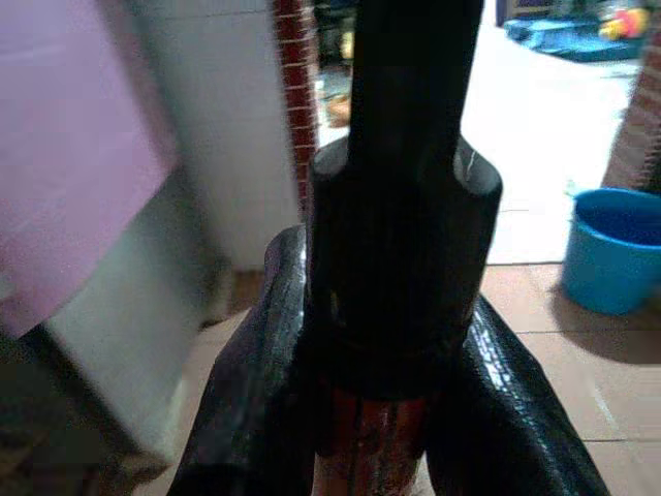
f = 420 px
**Estimate depth: pixel [161, 391].**
85.9 centimetres

**What's the z-distance of pixel [317, 118] from the camera?**
107.6 centimetres

**What is the distance between pixel [161, 391] and pixel [317, 118], measured point to point?**
72.4 centimetres

